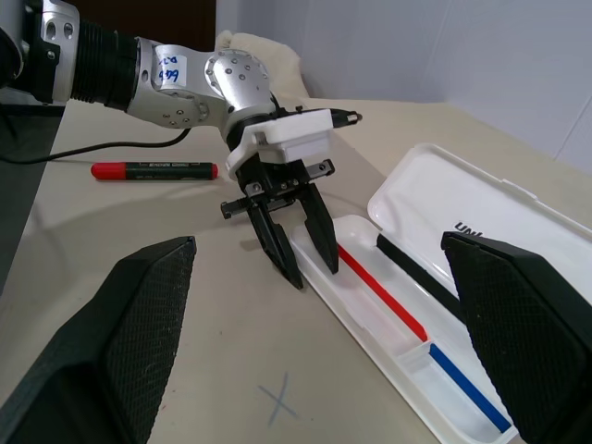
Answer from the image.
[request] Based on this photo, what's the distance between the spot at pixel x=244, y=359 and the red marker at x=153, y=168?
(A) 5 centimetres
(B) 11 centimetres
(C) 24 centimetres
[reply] (C) 24 centimetres
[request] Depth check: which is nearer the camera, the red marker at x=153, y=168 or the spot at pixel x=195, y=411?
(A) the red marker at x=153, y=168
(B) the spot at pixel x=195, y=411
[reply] (B) the spot at pixel x=195, y=411
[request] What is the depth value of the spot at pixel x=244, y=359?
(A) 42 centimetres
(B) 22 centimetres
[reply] (B) 22 centimetres
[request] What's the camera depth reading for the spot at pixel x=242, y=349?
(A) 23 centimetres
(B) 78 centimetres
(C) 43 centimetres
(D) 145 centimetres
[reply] (A) 23 centimetres
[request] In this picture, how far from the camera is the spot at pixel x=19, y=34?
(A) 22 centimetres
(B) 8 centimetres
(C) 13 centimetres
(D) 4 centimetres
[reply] (A) 22 centimetres
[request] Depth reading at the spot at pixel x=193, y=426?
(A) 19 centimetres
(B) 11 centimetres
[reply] (A) 19 centimetres
